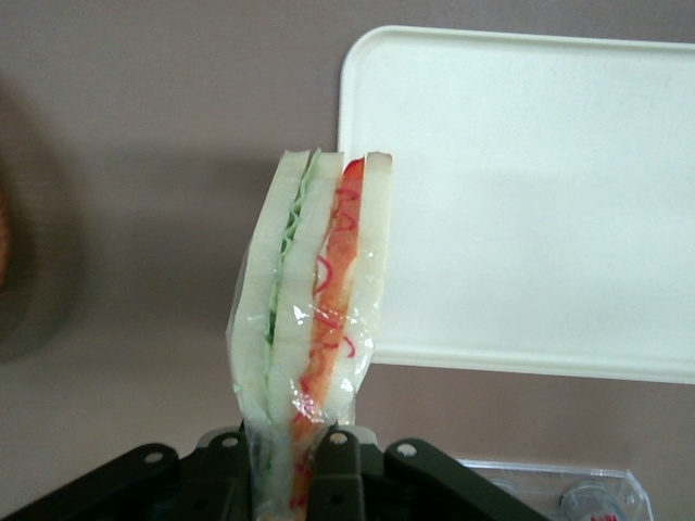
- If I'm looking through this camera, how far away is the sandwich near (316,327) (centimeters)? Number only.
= 13.3
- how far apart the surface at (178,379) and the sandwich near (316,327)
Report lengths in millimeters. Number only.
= 332
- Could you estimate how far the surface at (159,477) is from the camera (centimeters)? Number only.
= 10.2
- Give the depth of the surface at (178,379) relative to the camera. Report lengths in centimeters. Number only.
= 41.0
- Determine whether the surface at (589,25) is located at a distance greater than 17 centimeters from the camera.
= yes
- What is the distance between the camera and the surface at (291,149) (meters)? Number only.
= 0.331
